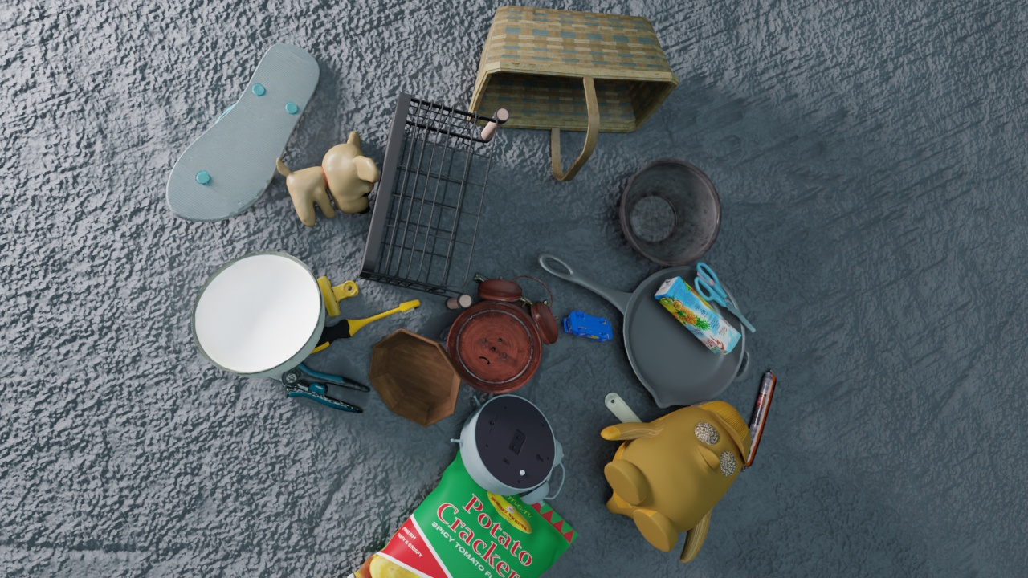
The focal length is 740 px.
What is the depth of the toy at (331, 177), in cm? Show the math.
Edges: (290, 197), (376, 164)
Actual size across the view ≈ 11.3 cm
Size in pixels = √((376 - 290)² + (197 - 164)²) = 92 px
Distance from the camera = focal length × actual size / size in pixels = 740 × 11.3 / 92 = 90.9 cm
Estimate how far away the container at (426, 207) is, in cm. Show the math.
Edges: (448, 106), (413, 289)
Actual size across the view ≈ 22.6 cm
Size in pixels = √((448 - 413)² + (289 - 106)²) = 186 px
Distance from the camera = focal length × actual size / size in pixels = 740 × 22.6 / 186 = 89.9 cm
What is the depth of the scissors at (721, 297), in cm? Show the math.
Edges: (700, 261), (751, 332)
Actual size across the view ≈ 12.2 cm
Size in pixels = √((751 - 700)² + (332 - 261)²) = 87 px
Distance from the camera = focal length × actual size / size in pixels = 740 × 12.2 / 87 = 103.8 cm
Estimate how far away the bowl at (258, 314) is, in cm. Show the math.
Edges: (191, 315), (325, 314)
Actual size across the view ≈ 15.8 cm
Size in pixels = √((325 - 191)² + (315 - 314)²) = 134 px
Distance from the camera = focal length × actual size / size in pixels = 740 × 15.8 / 134 = 87.3 cm
